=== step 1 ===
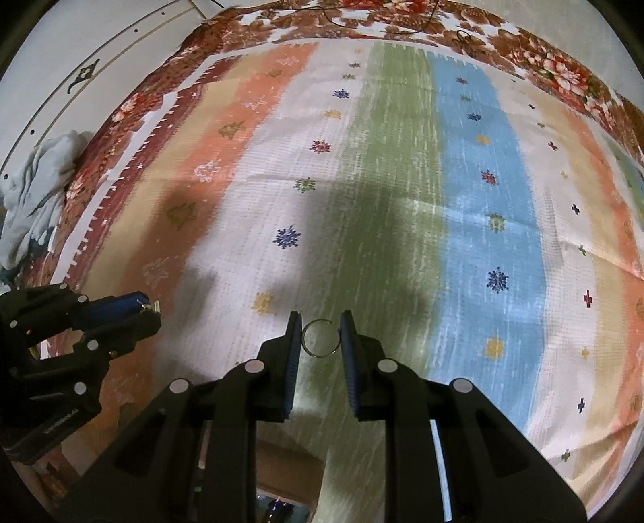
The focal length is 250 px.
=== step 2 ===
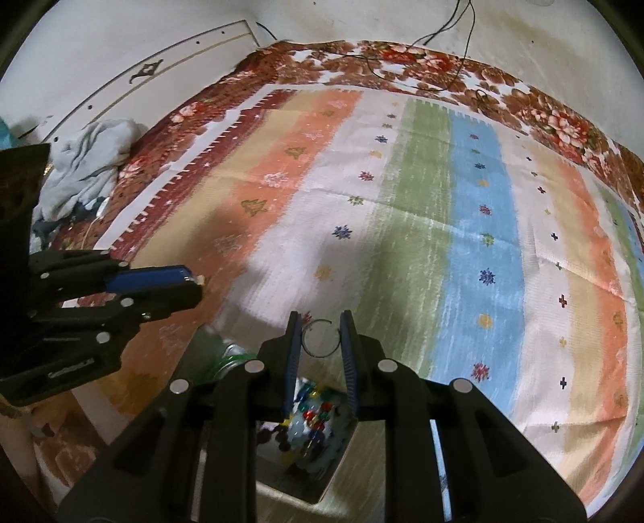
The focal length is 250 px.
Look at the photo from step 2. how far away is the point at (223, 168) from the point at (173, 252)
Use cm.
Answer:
about 18.6 centimeters
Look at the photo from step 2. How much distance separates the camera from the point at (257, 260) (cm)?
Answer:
about 28.8 centimeters
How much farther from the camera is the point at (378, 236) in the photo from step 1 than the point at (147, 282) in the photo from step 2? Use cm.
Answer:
7.9 centimeters
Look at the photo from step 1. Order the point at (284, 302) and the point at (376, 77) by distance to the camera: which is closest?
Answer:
the point at (284, 302)
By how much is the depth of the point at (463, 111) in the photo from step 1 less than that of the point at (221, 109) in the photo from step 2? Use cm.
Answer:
28.9 centimeters
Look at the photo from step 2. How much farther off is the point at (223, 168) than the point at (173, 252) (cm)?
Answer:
about 9.9 centimeters
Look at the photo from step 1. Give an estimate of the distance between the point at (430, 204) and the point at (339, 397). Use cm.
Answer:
about 18.3 centimeters
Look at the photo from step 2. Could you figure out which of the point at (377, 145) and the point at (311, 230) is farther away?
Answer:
the point at (377, 145)
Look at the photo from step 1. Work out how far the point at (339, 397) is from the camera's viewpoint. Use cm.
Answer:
about 16.2 centimeters
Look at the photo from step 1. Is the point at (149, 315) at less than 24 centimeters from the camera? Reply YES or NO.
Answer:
YES
